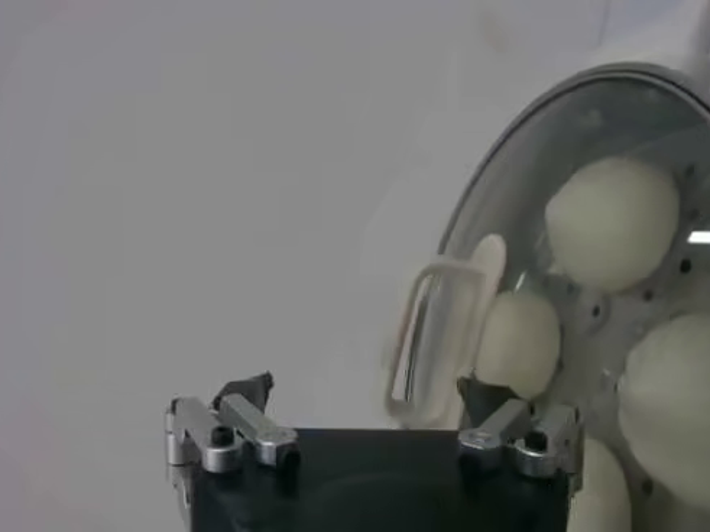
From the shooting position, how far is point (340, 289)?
0.562 metres

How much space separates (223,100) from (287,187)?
4.64 inches

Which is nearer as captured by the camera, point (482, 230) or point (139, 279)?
point (482, 230)

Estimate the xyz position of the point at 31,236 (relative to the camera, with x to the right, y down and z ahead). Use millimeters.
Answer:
(-347, -32, 500)

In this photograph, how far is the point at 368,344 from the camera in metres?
0.570

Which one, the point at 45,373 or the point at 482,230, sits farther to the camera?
the point at 45,373

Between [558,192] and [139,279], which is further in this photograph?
[139,279]

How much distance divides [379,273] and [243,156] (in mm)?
206

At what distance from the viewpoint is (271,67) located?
535 mm

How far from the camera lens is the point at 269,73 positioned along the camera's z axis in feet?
1.754

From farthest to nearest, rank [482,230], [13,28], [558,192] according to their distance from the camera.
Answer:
[13,28] → [482,230] → [558,192]

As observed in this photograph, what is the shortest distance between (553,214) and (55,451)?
1.825 feet

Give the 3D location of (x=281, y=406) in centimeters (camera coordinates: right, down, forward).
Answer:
(-8.7, 16.5, 55.4)

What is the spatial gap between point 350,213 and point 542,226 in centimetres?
26.3

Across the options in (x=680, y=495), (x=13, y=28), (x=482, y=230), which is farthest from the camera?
(x=13, y=28)

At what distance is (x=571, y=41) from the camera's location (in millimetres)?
588

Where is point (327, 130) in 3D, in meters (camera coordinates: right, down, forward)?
(-0.032, -0.156, 0.549)

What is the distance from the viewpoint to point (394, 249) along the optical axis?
57.0cm

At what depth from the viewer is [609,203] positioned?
10.56 inches

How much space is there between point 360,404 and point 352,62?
401 millimetres

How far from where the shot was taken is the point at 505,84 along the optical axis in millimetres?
579

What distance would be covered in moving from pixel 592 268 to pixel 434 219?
304 millimetres

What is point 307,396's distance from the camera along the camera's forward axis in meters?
0.561
